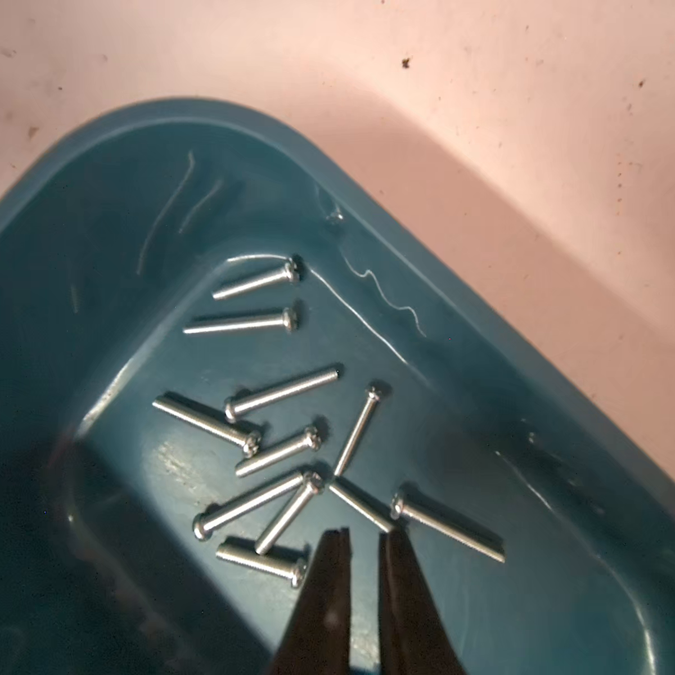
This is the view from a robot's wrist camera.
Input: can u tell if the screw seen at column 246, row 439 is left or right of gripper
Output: Left
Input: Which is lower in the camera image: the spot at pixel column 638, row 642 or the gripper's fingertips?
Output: The spot at pixel column 638, row 642
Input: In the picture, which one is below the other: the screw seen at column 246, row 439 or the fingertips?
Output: The fingertips
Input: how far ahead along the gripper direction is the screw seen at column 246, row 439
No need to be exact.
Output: ~2 in
